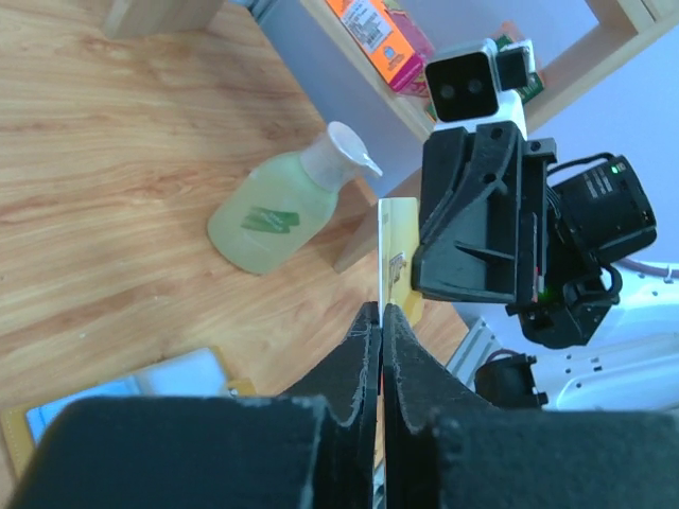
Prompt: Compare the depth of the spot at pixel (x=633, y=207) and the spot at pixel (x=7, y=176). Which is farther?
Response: Of the spot at pixel (x=633, y=207) and the spot at pixel (x=7, y=176), the one farther from the camera is the spot at pixel (x=7, y=176).

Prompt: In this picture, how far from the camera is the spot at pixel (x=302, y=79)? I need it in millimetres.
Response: The spot at pixel (x=302, y=79) has a depth from the camera of 872mm.

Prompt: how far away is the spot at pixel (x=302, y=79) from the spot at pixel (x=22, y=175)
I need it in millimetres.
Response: The distance from the spot at pixel (x=22, y=175) to the spot at pixel (x=302, y=79) is 578mm.

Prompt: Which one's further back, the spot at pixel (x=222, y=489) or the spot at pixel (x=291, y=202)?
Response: Of the spot at pixel (x=222, y=489) and the spot at pixel (x=291, y=202), the more remote from the camera is the spot at pixel (x=291, y=202).

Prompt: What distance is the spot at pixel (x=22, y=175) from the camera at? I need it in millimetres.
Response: The distance from the camera to the spot at pixel (x=22, y=175) is 394mm.

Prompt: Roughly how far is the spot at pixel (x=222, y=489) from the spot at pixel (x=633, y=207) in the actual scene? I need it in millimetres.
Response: The segment joining the spot at pixel (x=222, y=489) and the spot at pixel (x=633, y=207) has a length of 325mm.

